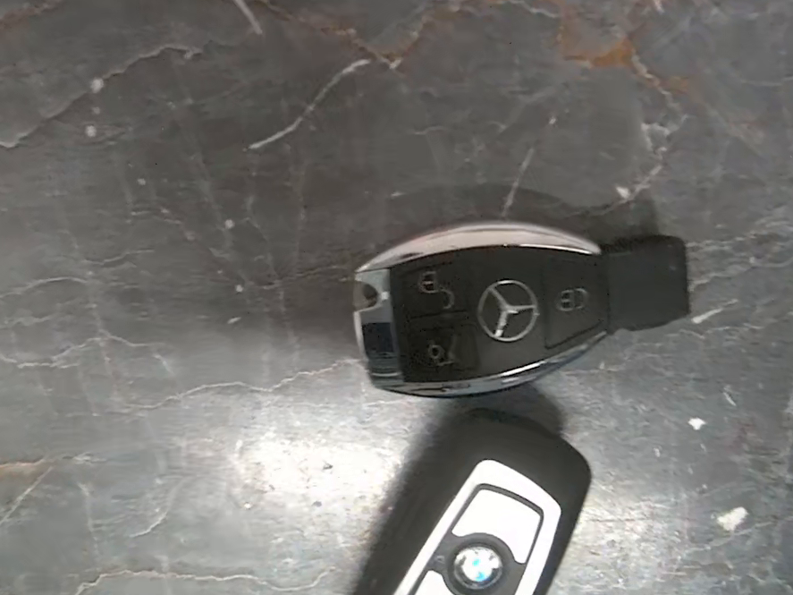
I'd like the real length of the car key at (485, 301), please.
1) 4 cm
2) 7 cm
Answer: 2
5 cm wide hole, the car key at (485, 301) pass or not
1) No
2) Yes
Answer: 2
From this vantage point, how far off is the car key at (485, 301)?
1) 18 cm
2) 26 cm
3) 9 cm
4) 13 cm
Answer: 4
